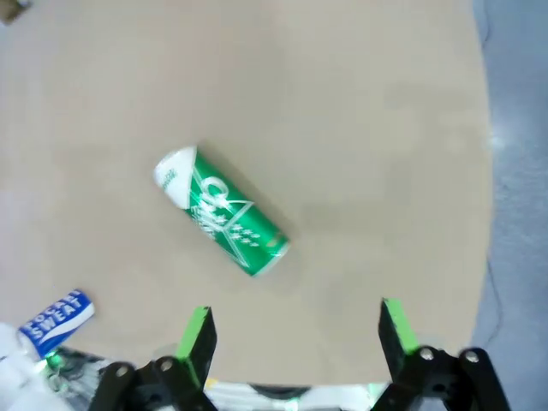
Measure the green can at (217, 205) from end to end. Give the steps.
Actual span ≈ 12.6 cm
Opposite edges: (166, 156), (275, 262)
Span in pixels = √((275 - 166)² + (262 - 156)²) = 152 px
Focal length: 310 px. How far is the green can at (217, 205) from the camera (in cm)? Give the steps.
Depth = focal length × actual span / span in pixels = 310 × 12.6 / 152 = 25.7 cm
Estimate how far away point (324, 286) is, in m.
0.29
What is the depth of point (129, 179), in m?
0.30
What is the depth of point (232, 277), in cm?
31.0
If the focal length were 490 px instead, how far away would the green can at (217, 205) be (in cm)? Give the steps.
Depth = focal length × actual span / span in pixels = 490 × 12.6 / 152 = 40.6 cm
